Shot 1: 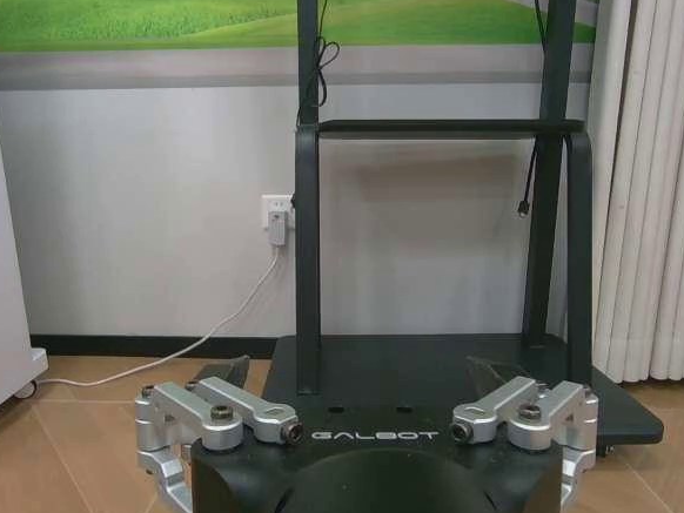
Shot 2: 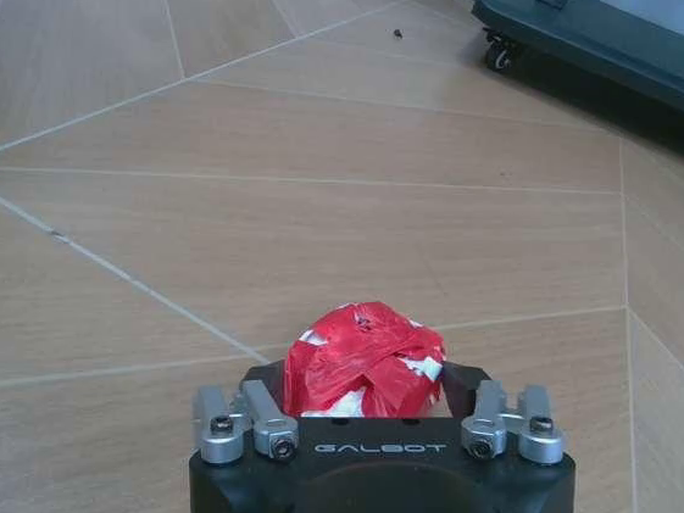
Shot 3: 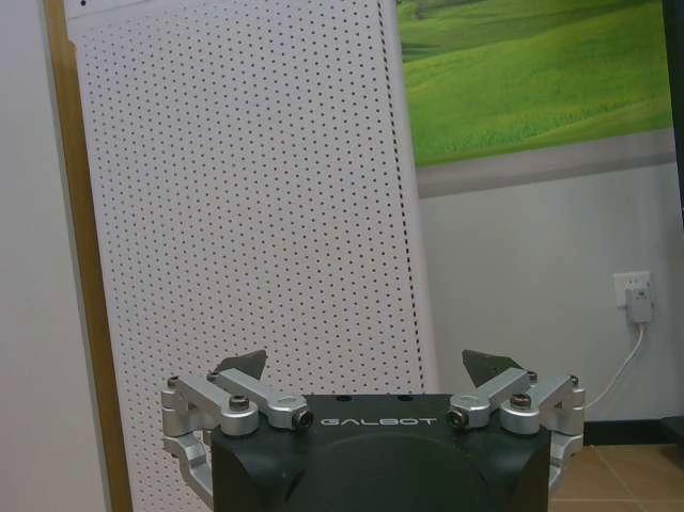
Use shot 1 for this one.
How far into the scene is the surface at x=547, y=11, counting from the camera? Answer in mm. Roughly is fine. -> 1013 mm
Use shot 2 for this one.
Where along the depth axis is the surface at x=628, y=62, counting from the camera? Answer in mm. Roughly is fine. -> 593 mm
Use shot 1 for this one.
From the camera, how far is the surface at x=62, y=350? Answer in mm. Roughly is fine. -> 1230 mm
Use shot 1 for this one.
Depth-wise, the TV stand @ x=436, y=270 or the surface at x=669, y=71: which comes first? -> the surface at x=669, y=71
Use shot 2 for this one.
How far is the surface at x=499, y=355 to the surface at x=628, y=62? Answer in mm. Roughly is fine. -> 508 mm
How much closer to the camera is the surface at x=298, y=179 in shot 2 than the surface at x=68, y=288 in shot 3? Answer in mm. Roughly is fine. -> 422 mm
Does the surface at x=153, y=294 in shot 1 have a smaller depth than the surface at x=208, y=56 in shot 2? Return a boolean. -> false
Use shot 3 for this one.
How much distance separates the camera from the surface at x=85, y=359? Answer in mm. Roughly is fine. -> 774 mm
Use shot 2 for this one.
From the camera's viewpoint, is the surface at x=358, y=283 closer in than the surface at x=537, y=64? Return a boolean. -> true
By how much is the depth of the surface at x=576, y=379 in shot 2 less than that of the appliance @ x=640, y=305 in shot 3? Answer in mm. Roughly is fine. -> 736 mm
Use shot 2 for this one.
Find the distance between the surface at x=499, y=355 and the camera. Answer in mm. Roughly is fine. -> 279 mm
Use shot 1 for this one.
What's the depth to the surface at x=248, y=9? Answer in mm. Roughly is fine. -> 1049 mm
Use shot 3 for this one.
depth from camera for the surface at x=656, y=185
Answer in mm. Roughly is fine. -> 1030 mm
